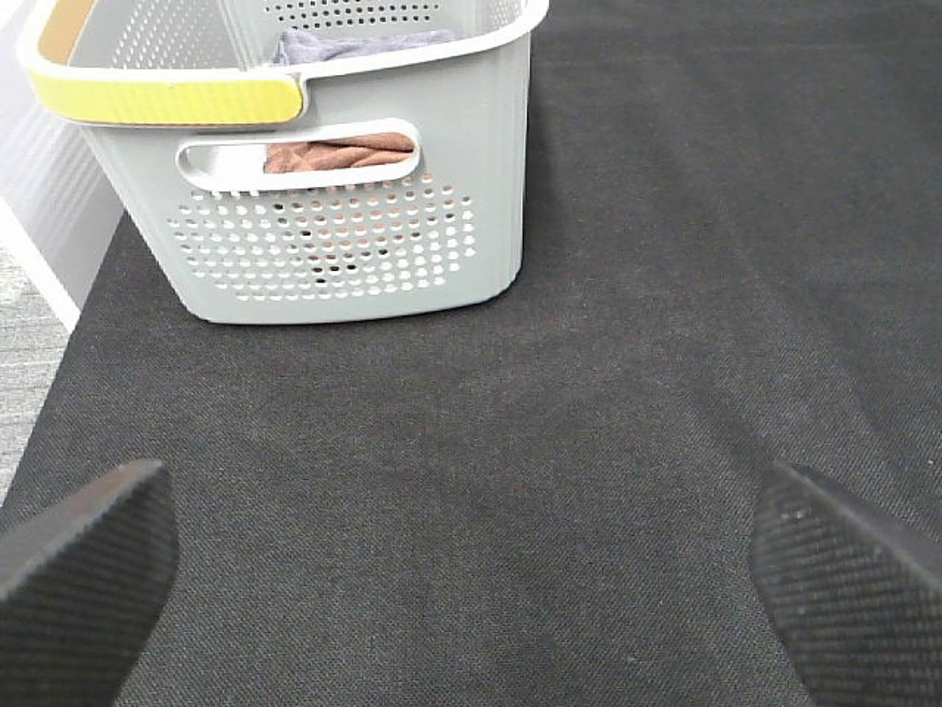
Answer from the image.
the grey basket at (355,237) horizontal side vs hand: left
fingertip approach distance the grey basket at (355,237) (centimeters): 30.8
